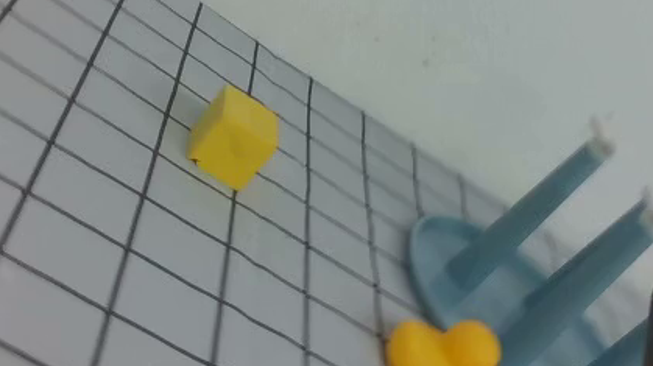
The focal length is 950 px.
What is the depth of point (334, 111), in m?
0.710
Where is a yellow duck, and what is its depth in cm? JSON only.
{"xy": [438, 363], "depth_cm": 48.4}
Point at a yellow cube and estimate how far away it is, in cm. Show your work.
Location: (232, 137)
Endpoints: (208, 173), (259, 102)
Apparent size = √((259 − 208)² + (173 − 102)²) = 87 px
Actual size ≈ 4.9 cm
Distance from the camera = focal length × actual size / apparent size = 950 × 4.9 / 87 = 53.5 cm
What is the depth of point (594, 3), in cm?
72.7
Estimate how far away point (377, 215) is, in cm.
62.8
